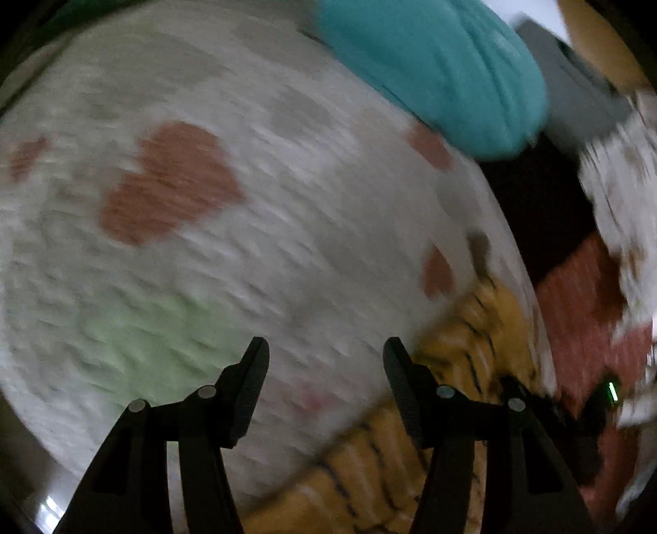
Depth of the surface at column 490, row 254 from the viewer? About 0.322 metres.
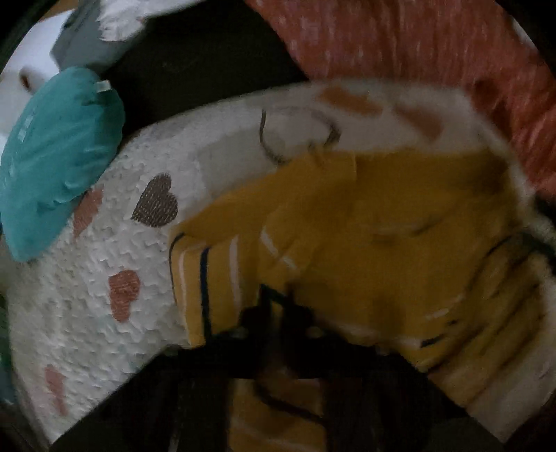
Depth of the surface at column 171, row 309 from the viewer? About 0.174 metres.
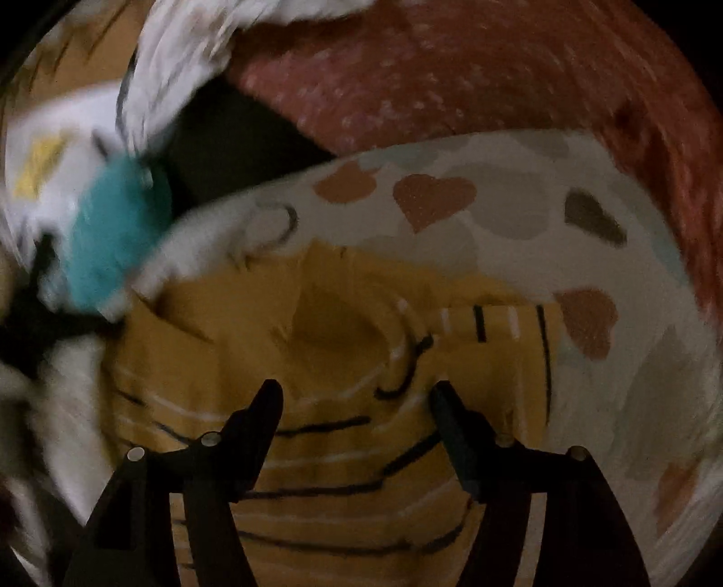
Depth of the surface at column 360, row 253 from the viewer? About 0.219 metres.
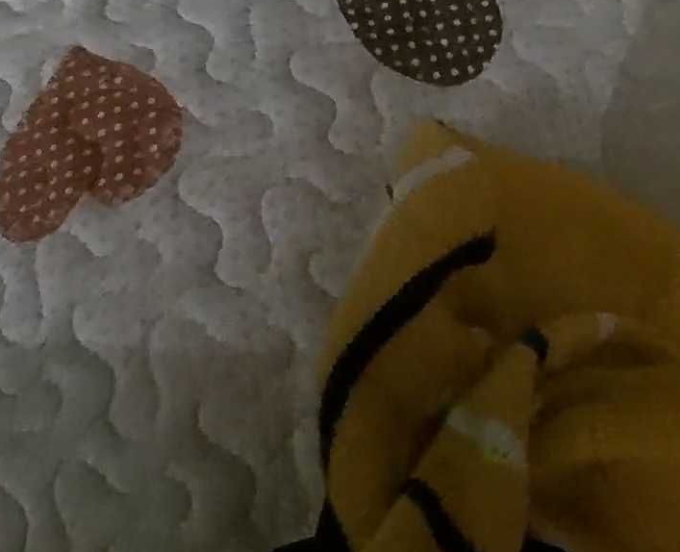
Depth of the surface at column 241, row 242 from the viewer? About 0.151 metres.
